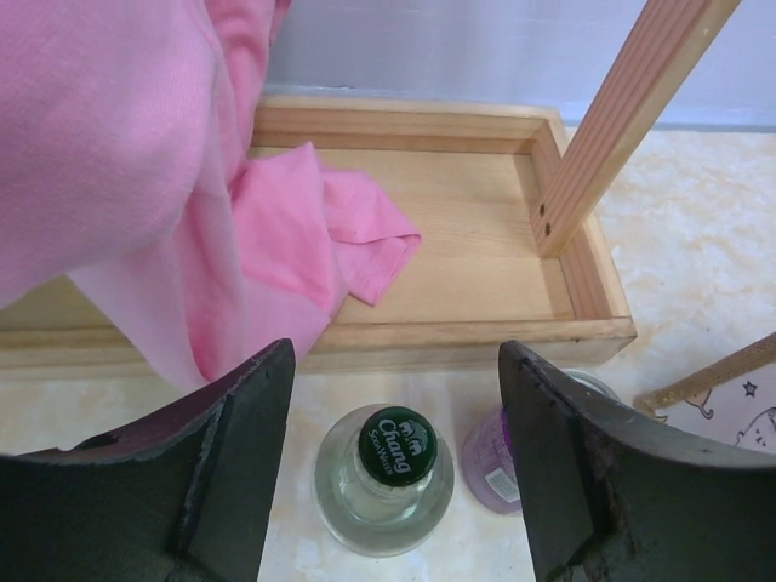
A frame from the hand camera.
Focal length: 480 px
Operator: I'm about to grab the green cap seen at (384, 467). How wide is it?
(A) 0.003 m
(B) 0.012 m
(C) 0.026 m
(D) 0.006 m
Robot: (C) 0.026 m
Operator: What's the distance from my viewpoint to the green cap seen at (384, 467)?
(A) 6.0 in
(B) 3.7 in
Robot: (A) 6.0 in
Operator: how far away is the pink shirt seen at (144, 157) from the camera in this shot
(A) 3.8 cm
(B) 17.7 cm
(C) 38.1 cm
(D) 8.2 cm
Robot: (D) 8.2 cm
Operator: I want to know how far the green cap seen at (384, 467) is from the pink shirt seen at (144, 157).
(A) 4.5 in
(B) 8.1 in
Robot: (A) 4.5 in
